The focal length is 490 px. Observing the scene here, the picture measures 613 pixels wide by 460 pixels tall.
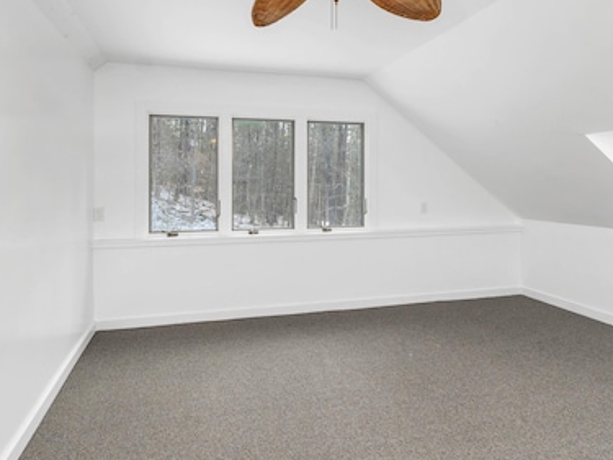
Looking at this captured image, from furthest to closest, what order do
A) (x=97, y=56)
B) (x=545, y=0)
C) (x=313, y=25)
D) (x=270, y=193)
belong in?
1. (x=270, y=193)
2. (x=97, y=56)
3. (x=313, y=25)
4. (x=545, y=0)

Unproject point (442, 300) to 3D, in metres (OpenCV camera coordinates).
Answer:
(1.36, 0.69, 4.89)

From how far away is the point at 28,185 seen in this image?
90.7 inches

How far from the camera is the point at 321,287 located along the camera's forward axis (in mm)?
4521

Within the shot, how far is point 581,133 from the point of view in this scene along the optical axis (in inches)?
128

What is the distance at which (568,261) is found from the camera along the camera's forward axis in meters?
4.56

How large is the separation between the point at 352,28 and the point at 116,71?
6.77 ft

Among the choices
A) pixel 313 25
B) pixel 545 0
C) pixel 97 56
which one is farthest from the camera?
pixel 97 56

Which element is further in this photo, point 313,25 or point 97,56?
point 97,56

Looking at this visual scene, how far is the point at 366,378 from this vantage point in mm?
3044

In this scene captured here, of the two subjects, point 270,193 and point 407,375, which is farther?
point 270,193

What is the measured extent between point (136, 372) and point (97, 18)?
2198 millimetres

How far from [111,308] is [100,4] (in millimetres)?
2377

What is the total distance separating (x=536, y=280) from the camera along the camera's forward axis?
4.95 m

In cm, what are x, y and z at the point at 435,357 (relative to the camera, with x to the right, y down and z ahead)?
(89, 87, 339)

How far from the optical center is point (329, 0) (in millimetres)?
2580

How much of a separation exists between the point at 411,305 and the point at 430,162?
1.41 metres

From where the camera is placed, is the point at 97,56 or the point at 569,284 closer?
the point at 97,56

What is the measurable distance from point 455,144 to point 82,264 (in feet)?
10.9

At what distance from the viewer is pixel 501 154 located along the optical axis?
163 inches

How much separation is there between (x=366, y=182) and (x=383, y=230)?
482 mm

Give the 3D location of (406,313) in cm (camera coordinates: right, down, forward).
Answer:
(91, 75, 446)

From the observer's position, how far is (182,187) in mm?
4229
